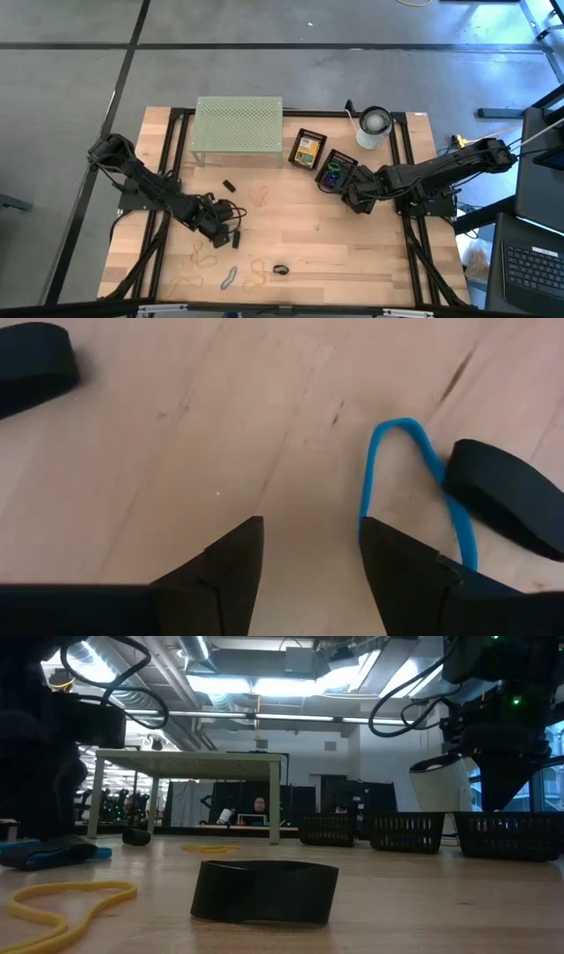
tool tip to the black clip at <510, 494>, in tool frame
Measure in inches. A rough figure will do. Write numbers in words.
Three inches to the right, one inch up and zero inches back.
